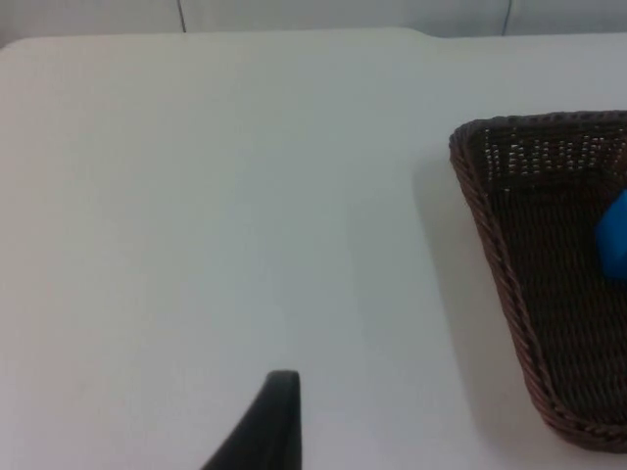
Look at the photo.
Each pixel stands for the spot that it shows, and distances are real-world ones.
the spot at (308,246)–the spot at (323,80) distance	9.6 inches
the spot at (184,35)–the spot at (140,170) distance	9.5 inches
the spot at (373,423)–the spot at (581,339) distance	6.7 inches
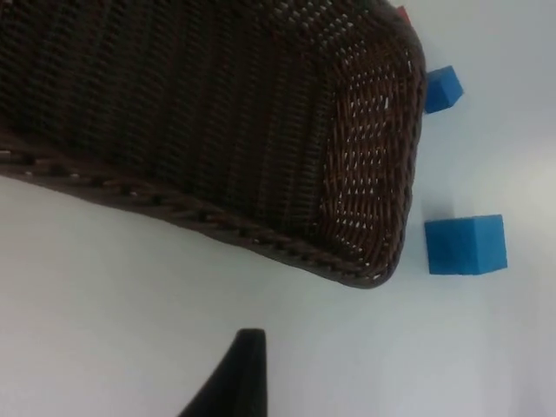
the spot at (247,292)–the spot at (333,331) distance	3.4 inches
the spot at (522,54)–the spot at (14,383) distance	24.6 inches
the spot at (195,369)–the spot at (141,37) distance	8.0 inches
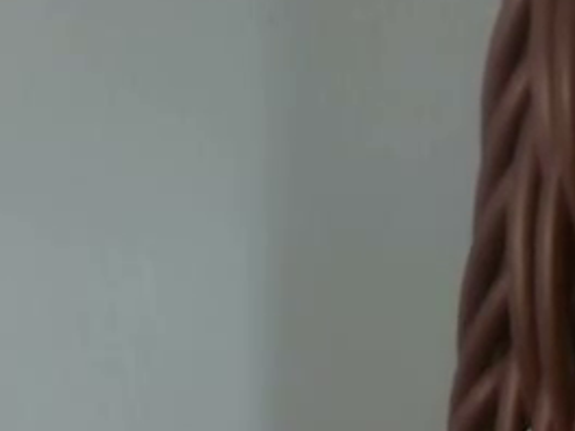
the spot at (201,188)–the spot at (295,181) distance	0.9 inches
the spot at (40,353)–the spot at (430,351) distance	3.9 inches
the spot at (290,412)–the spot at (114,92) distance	3.3 inches
